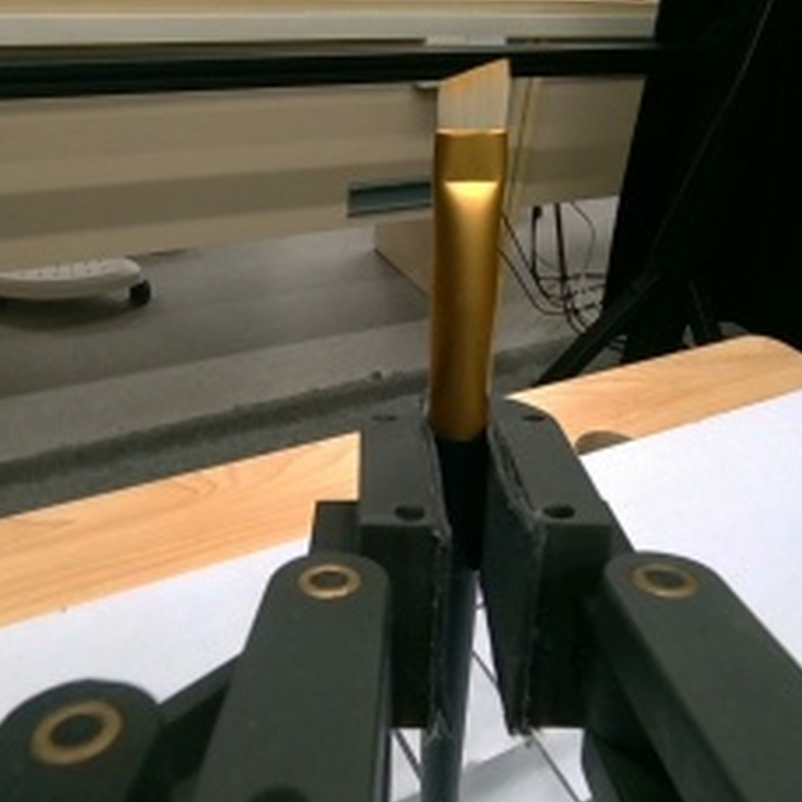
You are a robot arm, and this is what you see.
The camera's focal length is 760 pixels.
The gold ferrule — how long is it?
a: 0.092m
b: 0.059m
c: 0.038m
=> c
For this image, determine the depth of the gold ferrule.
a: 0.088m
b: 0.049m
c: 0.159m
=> a
